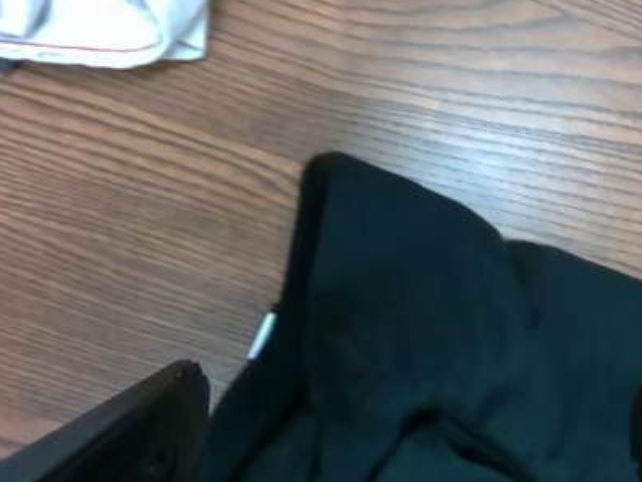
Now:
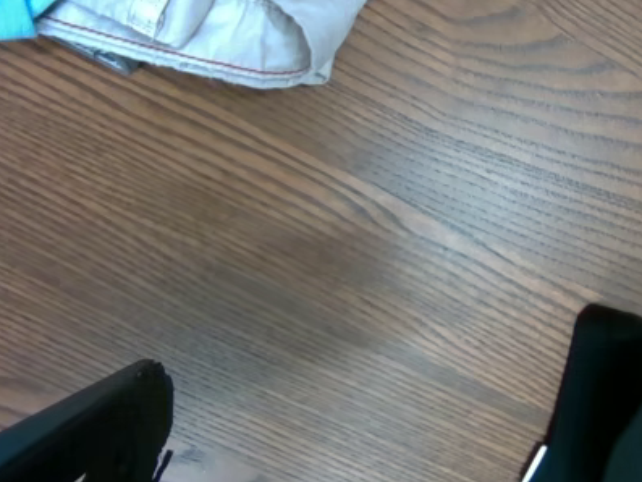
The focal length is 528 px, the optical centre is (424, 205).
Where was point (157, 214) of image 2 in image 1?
[61, 214]
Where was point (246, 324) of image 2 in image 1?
[169, 313]
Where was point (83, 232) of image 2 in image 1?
out of view
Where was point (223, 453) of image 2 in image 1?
hidden
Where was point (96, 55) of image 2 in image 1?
out of view
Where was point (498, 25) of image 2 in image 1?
out of view
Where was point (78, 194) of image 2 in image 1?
out of view
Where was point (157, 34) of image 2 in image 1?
out of view
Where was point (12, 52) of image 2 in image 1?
out of view
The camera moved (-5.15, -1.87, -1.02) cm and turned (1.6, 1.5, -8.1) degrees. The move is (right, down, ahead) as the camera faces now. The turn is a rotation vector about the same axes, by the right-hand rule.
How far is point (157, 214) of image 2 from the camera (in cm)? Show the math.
In image 1: (61, 214)
Lens distortion: small
Corrected for the turn = (61, 214) rotated by (-1.6, -1.5, 8.1) degrees = (42, 176)
Shift in x = 42 − 157 = -115 px
Pixels from centre = 42 − 424 = -382 px
Depth = (focal length × move right − pixels from centre × move ahead) / shift = (528 × (-5.15) − (-382) × (-1.02)) / (-115) = (-2719.2 − 389.64) / (-115) = -3108.84 / (-115) = 27.0 cm
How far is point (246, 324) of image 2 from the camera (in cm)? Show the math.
In image 1: (169, 313)
Lens distortion: small
Corrected for the turn = (169, 313) rotated by (-1.6, -1.5, 8.1) degrees = (136, 291)
Shift in x = 136 − 246 = -110 px
Pixels from centre = 136 − 424 = -288 px
Depth = (focal length × move right − pixels from centre × move ahead) / shift = (528 × (-5.15) − (-288) × (-1.02)) / (-110) = (-2719.2 − 293.76) / (-110) = -3012.96 / (-110) = 27.4 cm
